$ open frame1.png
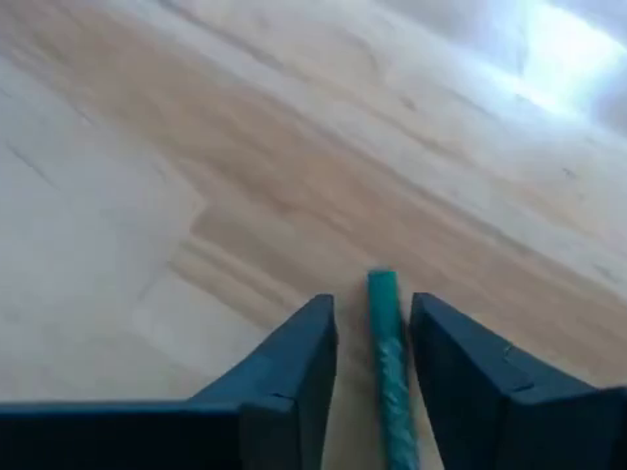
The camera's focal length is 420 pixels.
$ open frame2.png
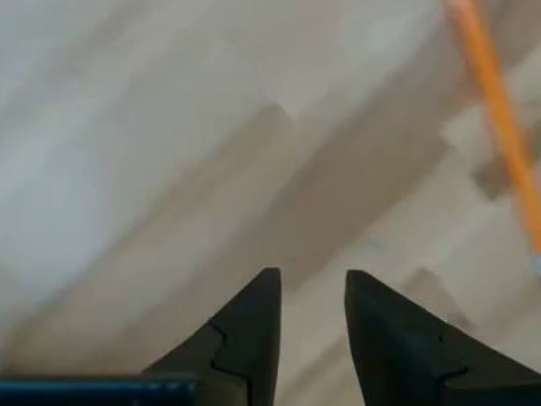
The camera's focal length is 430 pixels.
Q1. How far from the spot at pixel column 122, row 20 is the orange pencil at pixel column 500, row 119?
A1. The estimated distance from the spot at pixel column 122, row 20 to the orange pencil at pixel column 500, row 119 is 157 millimeters.

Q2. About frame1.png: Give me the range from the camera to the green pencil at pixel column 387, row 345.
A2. As far as I can tell, the green pencil at pixel column 387, row 345 is 105 millimeters from the camera.

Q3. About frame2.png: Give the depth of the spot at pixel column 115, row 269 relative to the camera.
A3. The spot at pixel column 115, row 269 appears at a camera distance of 173 millimeters.

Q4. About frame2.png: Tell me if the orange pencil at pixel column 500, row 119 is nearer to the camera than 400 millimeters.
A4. Yes

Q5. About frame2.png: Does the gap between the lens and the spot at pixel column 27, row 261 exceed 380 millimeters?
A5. No

